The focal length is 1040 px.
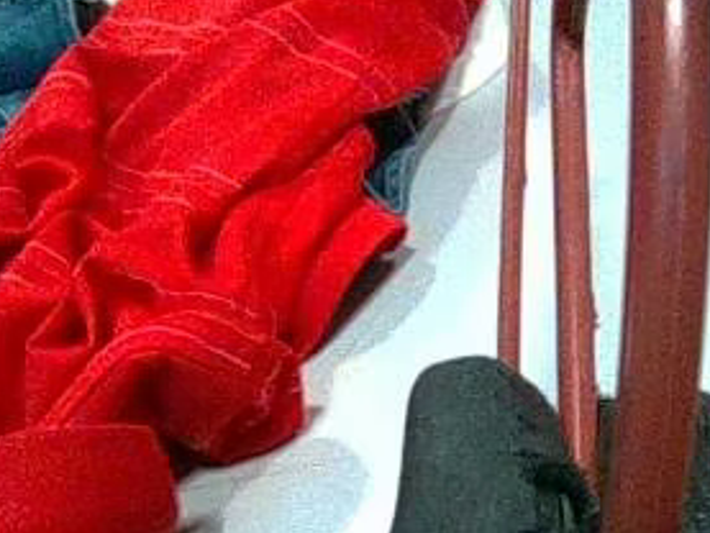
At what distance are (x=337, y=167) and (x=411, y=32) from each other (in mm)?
103

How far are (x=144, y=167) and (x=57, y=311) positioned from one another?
8.8 cm

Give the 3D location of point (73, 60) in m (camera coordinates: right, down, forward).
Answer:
(-0.101, -0.075, 0.397)

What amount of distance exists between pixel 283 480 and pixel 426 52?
22.8 centimetres

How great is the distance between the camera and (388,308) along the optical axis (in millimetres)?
333

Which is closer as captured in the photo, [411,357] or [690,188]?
[690,188]

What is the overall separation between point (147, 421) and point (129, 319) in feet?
0.120

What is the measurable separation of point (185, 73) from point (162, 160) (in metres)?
0.044

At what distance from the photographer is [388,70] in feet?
1.342

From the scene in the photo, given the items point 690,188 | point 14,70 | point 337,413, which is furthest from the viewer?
point 14,70

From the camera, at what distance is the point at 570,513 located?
67mm

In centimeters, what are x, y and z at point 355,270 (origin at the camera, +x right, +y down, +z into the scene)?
(0.0, 0.1, 33.2)

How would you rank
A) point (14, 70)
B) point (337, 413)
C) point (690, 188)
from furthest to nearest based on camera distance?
point (14, 70) > point (337, 413) > point (690, 188)

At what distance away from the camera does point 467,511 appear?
0.066 m

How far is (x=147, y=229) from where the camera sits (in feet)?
1.042

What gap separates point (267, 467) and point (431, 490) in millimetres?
215

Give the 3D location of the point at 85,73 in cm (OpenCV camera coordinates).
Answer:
(-9.7, -7.0, 39.7)

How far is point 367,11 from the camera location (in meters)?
0.424

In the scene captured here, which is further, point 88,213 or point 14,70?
point 14,70

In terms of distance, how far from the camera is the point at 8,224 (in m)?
0.324

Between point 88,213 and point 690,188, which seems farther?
point 88,213

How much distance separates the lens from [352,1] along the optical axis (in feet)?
1.386

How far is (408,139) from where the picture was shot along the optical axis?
417mm
